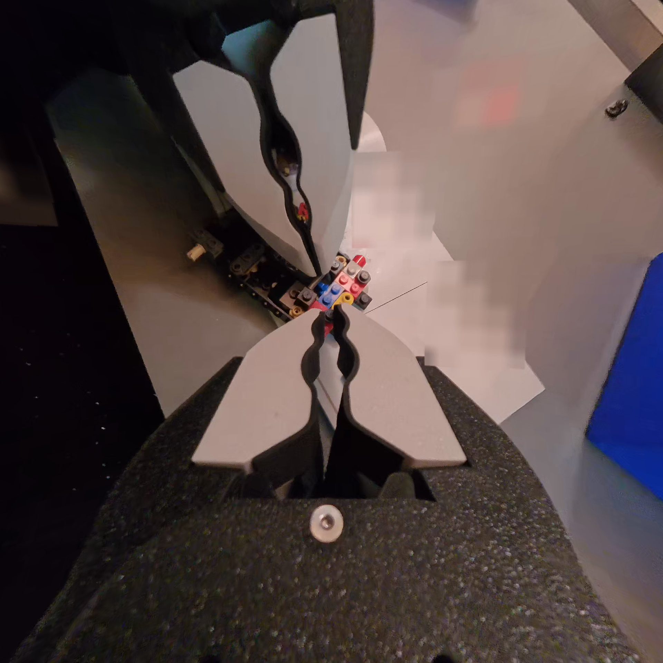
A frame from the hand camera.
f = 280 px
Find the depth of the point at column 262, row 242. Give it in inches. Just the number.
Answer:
6.2
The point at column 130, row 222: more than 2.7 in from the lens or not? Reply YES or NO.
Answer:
YES
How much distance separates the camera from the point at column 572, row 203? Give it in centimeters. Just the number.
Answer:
23.6
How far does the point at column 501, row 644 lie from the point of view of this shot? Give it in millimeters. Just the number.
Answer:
38
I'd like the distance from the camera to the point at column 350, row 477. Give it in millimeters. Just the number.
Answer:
141
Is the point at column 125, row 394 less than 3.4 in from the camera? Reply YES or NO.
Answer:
NO
